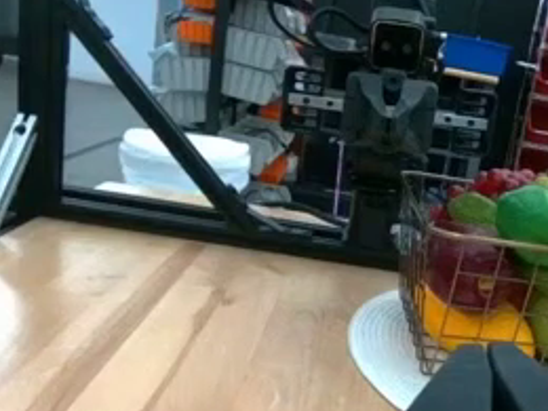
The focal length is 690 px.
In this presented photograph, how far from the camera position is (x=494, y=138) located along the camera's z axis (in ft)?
14.287

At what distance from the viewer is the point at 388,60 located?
606mm

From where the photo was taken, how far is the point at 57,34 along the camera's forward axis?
74.4 centimetres

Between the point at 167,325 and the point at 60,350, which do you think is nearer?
the point at 60,350

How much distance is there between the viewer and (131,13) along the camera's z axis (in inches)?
224.04

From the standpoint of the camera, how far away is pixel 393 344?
1.827 feet

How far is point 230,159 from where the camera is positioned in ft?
8.110

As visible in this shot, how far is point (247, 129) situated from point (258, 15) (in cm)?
47.0

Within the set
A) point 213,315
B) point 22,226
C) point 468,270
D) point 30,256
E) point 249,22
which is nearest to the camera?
point 468,270

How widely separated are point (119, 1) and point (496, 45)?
9.919 ft

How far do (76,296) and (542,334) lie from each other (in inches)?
15.00

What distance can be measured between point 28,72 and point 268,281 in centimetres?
32.2

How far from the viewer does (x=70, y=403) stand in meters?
0.443

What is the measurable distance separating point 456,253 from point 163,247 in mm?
357

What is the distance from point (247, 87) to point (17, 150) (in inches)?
80.89

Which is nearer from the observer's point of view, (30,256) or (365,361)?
(365,361)

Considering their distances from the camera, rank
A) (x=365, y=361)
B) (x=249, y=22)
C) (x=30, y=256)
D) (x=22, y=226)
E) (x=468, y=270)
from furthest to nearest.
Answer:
(x=249, y=22), (x=22, y=226), (x=30, y=256), (x=365, y=361), (x=468, y=270)

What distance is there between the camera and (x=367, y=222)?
0.749m

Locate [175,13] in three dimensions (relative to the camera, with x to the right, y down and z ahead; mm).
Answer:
(-353, -731, 2804)

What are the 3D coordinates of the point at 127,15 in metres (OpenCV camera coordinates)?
(-1.075, -1.447, 5.695)

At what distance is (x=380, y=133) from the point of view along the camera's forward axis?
54.5 centimetres

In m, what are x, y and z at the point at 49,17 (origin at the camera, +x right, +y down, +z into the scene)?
(-0.212, -0.181, 0.738)

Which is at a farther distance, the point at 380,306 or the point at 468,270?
the point at 380,306
